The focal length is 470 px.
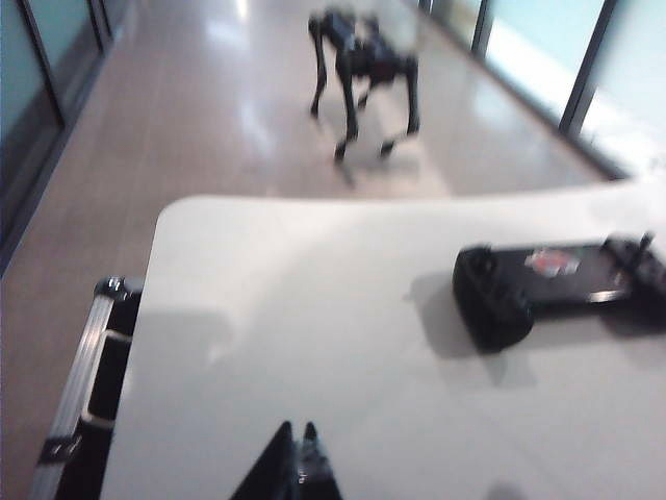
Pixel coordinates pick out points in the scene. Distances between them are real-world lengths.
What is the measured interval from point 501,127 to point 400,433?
2260mm

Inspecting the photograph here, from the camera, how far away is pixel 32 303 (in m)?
1.34

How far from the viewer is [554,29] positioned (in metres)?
2.33

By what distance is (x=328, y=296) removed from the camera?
460 mm

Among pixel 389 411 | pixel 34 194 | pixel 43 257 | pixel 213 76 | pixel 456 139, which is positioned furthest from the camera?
pixel 213 76

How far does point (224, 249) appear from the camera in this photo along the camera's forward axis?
50.1 cm

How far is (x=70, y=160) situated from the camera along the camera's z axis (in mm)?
1909

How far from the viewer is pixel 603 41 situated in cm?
201.3

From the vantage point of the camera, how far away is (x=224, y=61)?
2.78 metres

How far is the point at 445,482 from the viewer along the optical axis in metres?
0.33

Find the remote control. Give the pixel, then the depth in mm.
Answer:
(553, 288), 448 mm

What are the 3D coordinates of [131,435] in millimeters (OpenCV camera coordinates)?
(-152, 133, 342)

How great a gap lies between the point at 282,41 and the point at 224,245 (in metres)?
2.96

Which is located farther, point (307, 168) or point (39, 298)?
point (307, 168)

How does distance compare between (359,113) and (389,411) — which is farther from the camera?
(359,113)

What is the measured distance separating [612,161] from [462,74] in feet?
3.77

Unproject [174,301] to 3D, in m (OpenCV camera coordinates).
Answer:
(-0.156, 0.047, 0.441)

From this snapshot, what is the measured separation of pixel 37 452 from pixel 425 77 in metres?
2.56
